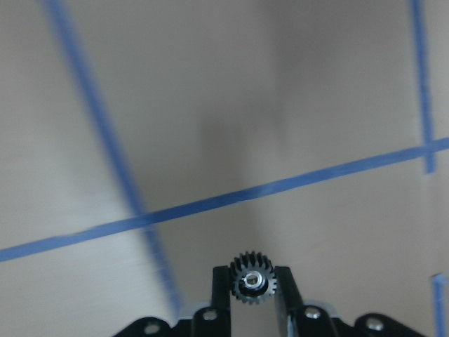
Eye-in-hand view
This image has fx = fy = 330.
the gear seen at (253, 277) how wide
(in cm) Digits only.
1.9
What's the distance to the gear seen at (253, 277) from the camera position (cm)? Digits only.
14.7
